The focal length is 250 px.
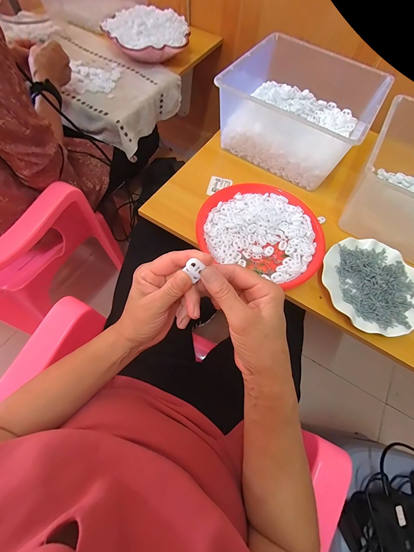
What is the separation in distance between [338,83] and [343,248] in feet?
1.333

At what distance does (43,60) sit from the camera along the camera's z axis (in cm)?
52.4

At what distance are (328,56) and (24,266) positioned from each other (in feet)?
2.875

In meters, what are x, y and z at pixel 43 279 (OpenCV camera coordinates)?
(-0.418, 0.010, 0.643)

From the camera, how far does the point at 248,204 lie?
50.2 centimetres

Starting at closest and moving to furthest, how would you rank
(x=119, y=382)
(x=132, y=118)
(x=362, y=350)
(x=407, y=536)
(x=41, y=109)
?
(x=119, y=382) → (x=407, y=536) → (x=41, y=109) → (x=132, y=118) → (x=362, y=350)

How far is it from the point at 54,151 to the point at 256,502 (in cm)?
61.8

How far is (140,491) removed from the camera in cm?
21.6

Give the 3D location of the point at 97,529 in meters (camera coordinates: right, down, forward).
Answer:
(-0.075, 0.175, 0.173)

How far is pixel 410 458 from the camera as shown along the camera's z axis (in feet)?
1.720

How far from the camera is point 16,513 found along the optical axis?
7.06 inches

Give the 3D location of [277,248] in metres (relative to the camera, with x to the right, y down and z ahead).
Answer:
(0.135, -0.054, 0.483)

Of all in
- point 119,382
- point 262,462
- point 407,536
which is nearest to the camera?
point 262,462

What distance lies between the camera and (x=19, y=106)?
1.263 ft

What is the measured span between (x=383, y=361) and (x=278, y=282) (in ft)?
2.623

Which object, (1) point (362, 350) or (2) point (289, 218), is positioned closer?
(2) point (289, 218)

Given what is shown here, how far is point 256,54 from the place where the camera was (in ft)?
1.778

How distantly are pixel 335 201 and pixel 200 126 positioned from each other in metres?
0.821

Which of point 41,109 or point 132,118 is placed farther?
point 132,118

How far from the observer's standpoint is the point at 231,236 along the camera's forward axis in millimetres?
478

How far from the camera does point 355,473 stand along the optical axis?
1.643ft

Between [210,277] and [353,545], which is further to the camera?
[353,545]
